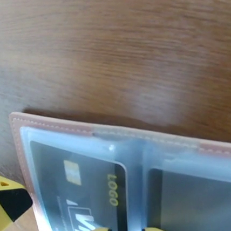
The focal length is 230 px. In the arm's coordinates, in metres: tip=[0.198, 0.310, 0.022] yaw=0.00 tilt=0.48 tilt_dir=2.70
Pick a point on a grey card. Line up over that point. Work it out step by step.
Grey card: pixel (219, 202)
Where the gripper would land: (145, 219)
Offset right in the image ~ 0.031 m
Offset up in the image ~ 0.017 m
Image right, in the arm's axes = (cos(yaw), sin(yaw)) = (cos(0.00), sin(0.00)) = (1.000, 0.000)
Image up, in the arm's axes = (-sin(yaw), cos(yaw)) = (0.000, 1.000)
Move = offset right * image right + offset up * image up = 0.031 * (1.000, 0.000) + 0.017 * (0.000, 1.000) = (0.031, 0.017) m
New position = tip + move = (0.198, 0.310) + (0.031, 0.017) = (0.229, 0.327) m
Length of the move = sqrt(0.031**2 + 0.017**2) = 0.035 m
Lined up to begin with (within 0.02 m)? 0.035 >= 0.02, so no
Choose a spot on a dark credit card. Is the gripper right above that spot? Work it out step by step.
Dark credit card: pixel (83, 191)
Where the gripper would land: (145, 219)
Offset right in the image ~ -0.033 m
Offset up in the image ~ 0.006 m
Image right, in the arm's axes = (cos(yaw), sin(yaw)) = (cos(0.00), sin(0.00)) = (1.000, 0.000)
Image up, in the arm's axes = (-sin(yaw), cos(yaw)) = (0.000, 1.000)
Move = offset right * image right + offset up * image up = -0.033 * (1.000, 0.000) + 0.006 * (0.000, 1.000) = (-0.033, 0.006) m
New position = tip + move = (0.198, 0.310) + (-0.033, 0.006) = (0.165, 0.316) m
Length of the move = sqrt((-0.033)**2 + 0.006**2) = 0.034 m
Lined up (within 0.02 m)? 0.034 >= 0.02, so no
